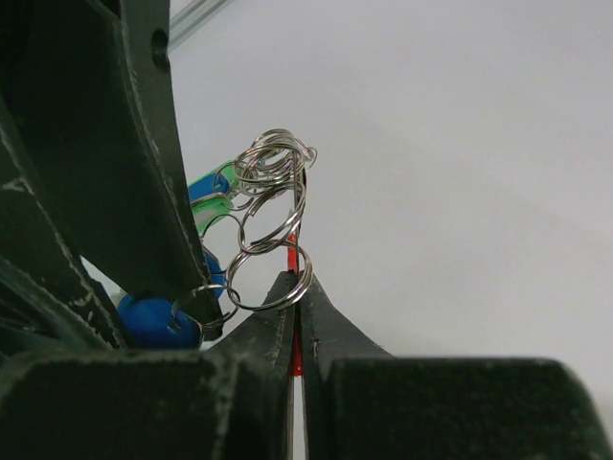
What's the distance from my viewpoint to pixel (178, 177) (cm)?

10.3 cm

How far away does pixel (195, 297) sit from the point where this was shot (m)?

0.114 m

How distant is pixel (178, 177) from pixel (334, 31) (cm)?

66.3 cm

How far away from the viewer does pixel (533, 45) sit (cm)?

58.4 cm

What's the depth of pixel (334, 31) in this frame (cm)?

68.1 cm

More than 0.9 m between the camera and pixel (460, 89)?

no

